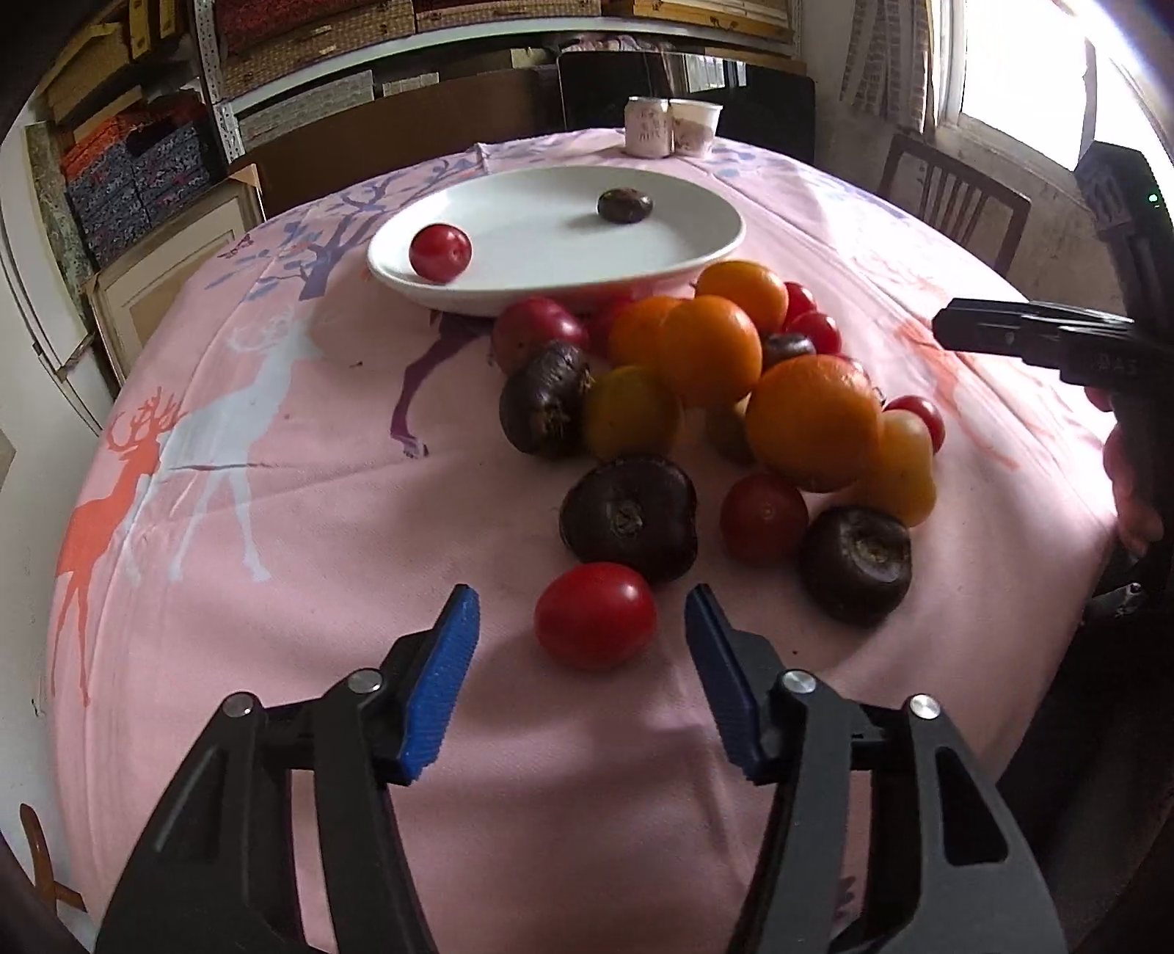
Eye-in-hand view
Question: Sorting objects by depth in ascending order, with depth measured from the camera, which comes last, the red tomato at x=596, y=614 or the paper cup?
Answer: The paper cup.

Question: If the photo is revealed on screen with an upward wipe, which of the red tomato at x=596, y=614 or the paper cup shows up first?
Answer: The red tomato.

